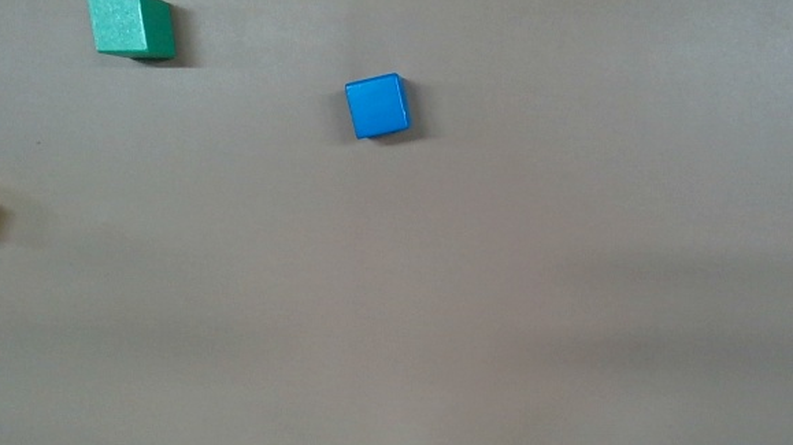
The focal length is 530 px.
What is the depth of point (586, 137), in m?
0.53
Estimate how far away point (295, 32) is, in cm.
51.0
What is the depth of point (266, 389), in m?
0.64
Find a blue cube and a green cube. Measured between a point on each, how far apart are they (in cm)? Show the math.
Blue cube: pixel (378, 100), depth ≈ 47.8 cm
Green cube: pixel (132, 22), depth ≈ 46.5 cm
Gap in the image plane ≈ 22.7 cm
Depth gap = 47.8 - 46.5 = 1.3 cm
Straight-line distance = √(gap in the image plane² + depth gap²) = √(22.7² + 1.3²) = 22.7 cm
